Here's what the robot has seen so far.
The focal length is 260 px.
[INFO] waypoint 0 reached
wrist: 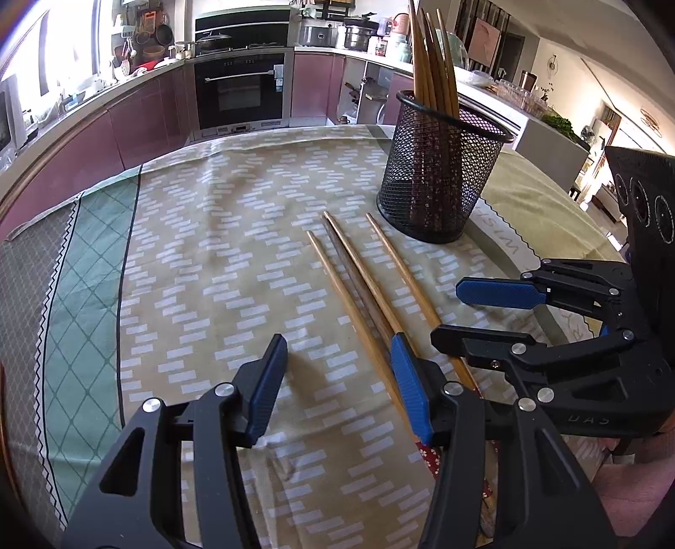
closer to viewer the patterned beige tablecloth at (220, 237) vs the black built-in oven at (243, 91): the patterned beige tablecloth
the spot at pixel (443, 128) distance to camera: 13 centimetres
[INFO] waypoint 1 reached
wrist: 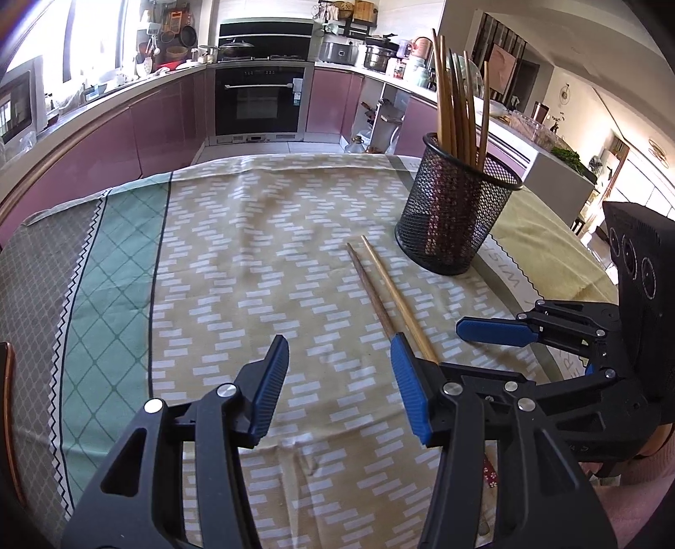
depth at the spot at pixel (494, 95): 249 centimetres
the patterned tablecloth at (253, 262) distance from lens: 18 centimetres
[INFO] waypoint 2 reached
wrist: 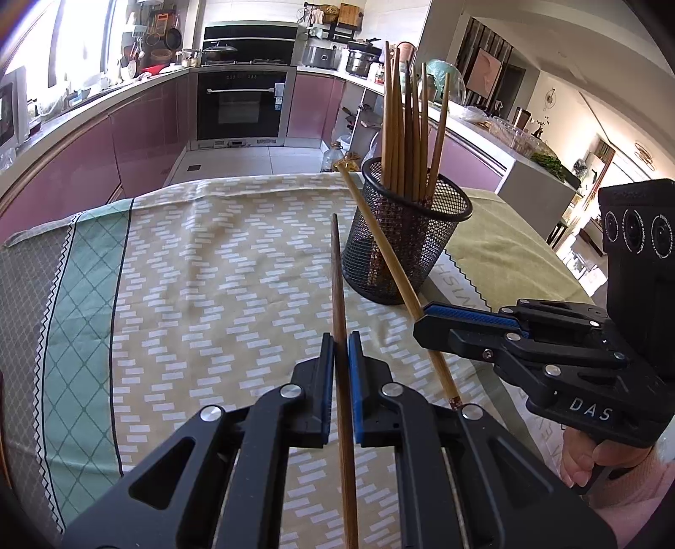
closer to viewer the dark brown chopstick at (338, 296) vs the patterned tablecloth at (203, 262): the dark brown chopstick
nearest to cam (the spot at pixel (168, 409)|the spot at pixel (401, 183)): the spot at pixel (168, 409)
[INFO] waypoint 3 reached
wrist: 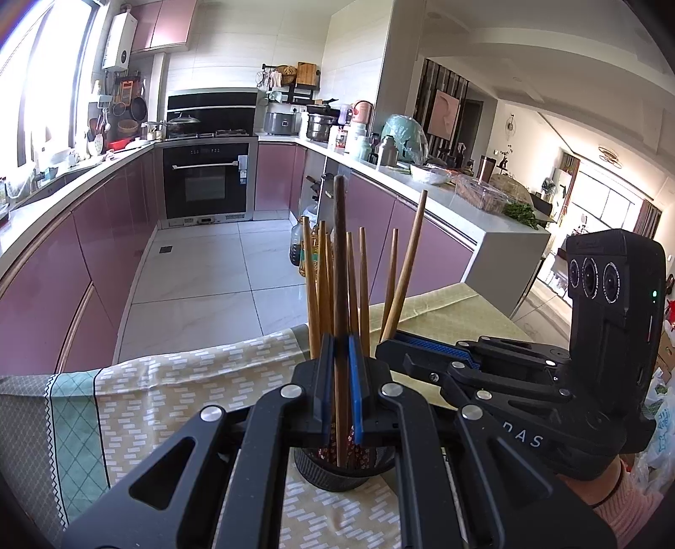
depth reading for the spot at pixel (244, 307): 137 centimetres
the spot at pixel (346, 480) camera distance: 16 centimetres
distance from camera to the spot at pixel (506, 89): 267 centimetres
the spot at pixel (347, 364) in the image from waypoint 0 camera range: 13 centimetres
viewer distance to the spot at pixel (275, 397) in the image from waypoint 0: 9 centimetres
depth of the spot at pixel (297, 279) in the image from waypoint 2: 22 centimetres
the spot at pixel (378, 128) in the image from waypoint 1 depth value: 155 centimetres
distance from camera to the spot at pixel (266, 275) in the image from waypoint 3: 165 centimetres
